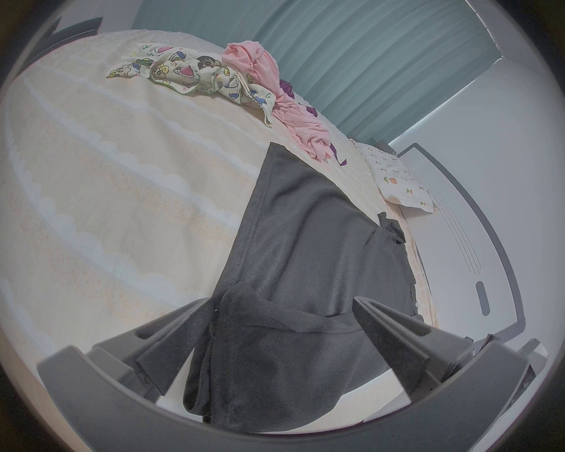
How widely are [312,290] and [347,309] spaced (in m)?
0.061

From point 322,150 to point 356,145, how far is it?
0.952 m

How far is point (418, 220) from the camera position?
730 mm

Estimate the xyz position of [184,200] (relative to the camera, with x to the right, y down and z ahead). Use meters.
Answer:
(-0.083, -0.022, 0.115)

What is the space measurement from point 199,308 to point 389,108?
185.7 cm

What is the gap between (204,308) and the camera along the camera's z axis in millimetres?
79

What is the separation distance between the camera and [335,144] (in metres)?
0.584

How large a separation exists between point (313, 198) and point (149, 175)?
0.199m

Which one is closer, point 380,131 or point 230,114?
point 230,114

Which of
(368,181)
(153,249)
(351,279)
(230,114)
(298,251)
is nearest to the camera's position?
(153,249)

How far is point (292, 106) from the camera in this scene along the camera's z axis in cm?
32.0

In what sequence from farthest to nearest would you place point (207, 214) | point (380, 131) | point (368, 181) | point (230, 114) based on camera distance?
point (380, 131) → point (368, 181) → point (230, 114) → point (207, 214)

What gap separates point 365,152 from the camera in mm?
922

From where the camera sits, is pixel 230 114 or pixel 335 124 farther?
pixel 335 124

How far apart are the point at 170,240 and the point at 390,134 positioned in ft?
6.360

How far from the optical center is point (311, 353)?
10.9 cm

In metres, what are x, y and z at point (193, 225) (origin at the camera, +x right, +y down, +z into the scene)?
(-0.072, -0.001, 0.113)

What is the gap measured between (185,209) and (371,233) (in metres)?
0.350

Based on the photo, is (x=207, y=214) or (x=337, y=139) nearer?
(x=207, y=214)

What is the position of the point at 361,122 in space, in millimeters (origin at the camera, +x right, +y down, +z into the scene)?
(783, -1028, 1231)

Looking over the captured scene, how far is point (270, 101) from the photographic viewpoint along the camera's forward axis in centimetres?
26.2

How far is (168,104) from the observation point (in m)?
0.146

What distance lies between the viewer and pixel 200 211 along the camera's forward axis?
0.122m
